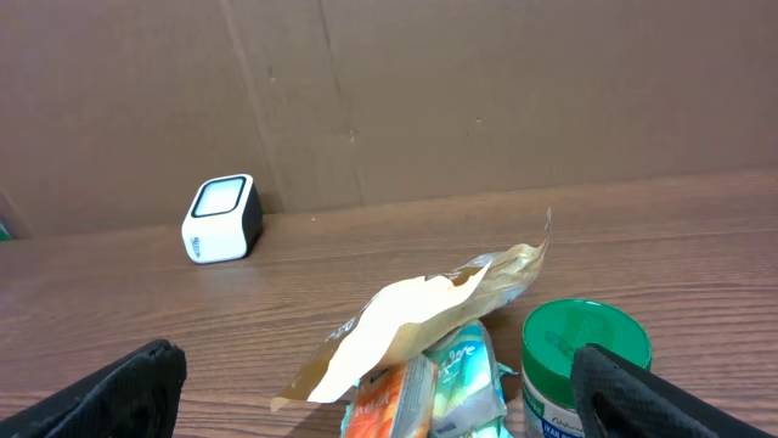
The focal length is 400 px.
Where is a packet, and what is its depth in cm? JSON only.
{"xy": [426, 304], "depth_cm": 21.1}
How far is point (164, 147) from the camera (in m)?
0.688
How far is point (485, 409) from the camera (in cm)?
22.5
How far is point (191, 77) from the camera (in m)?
0.617
